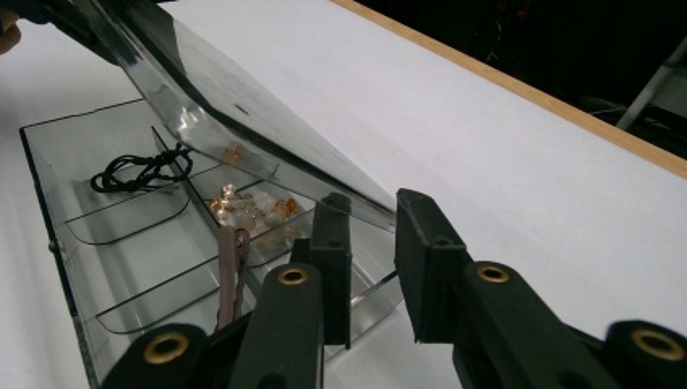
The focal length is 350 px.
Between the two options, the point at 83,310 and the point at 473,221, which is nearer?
the point at 83,310

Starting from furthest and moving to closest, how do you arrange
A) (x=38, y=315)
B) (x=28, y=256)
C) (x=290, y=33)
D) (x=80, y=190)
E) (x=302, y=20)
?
1. (x=302, y=20)
2. (x=290, y=33)
3. (x=80, y=190)
4. (x=28, y=256)
5. (x=38, y=315)

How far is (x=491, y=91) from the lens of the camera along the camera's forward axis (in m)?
0.356

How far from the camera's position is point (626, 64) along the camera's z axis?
4.453 feet

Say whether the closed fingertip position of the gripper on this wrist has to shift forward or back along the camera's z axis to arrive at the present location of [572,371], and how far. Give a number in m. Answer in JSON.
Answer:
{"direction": "back", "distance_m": 0.066}

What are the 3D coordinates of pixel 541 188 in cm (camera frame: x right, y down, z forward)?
(14.6, -0.4, 25.7)

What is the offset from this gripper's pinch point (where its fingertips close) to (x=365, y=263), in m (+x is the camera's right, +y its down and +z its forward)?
(0.004, 0.032, 0.084)

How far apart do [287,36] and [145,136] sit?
24.4 cm

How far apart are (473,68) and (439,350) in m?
0.377

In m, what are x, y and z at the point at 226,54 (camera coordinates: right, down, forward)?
(-0.122, -0.146, 0.366)

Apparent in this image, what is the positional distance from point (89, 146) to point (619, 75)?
1.790m

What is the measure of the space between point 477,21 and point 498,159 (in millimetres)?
1380

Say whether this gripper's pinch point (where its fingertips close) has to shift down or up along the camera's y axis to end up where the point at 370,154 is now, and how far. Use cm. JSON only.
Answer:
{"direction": "up", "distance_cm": 3.7}

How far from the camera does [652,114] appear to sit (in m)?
1.501

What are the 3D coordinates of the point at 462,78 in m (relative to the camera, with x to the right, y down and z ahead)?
(0.127, -0.123, 0.373)

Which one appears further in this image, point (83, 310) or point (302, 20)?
point (302, 20)

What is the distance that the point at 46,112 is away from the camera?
269 mm

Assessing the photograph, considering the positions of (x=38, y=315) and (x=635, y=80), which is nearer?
(x=38, y=315)

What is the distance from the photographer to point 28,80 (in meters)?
0.297

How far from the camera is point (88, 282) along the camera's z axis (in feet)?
0.572

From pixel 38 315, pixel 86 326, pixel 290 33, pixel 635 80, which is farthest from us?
pixel 635 80

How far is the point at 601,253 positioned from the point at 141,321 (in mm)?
259

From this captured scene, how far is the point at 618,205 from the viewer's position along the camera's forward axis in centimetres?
25.1

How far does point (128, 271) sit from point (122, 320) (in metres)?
0.040

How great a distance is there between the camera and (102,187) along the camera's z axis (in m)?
0.219

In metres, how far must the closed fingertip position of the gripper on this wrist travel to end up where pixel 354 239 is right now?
0.097

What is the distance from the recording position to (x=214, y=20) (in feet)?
1.401
